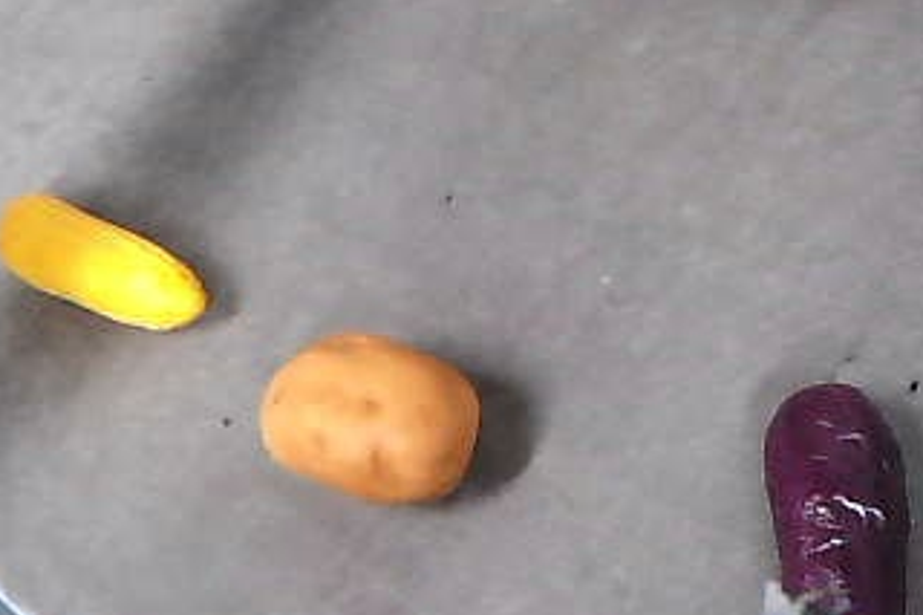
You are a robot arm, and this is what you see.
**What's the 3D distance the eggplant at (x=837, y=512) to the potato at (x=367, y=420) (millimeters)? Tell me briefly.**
A string stretched from the eggplant at (x=837, y=512) to the potato at (x=367, y=420) would measure 164mm.

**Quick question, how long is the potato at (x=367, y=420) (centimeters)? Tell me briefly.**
Based on the photo, the length of the potato at (x=367, y=420) is estimated at 8.5cm.

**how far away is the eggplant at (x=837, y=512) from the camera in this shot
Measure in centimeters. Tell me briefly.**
From the viewpoint of this photo, the eggplant at (x=837, y=512) is 40.1cm away.

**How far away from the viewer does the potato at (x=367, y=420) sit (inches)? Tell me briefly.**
Seen from the camera, the potato at (x=367, y=420) lies at a depth of 18.7in.

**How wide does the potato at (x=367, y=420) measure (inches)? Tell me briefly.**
Side to side, the width of the potato at (x=367, y=420) is about 2.4in.

